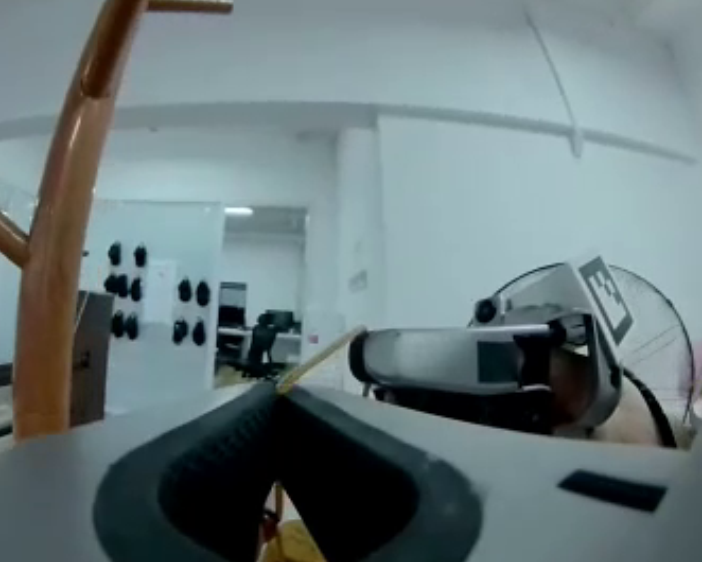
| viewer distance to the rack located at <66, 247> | 0.13 m |
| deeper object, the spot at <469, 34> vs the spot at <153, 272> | the spot at <153, 272> |
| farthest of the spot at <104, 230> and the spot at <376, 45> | the spot at <104, 230> |
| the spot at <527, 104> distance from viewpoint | 1.41 m |
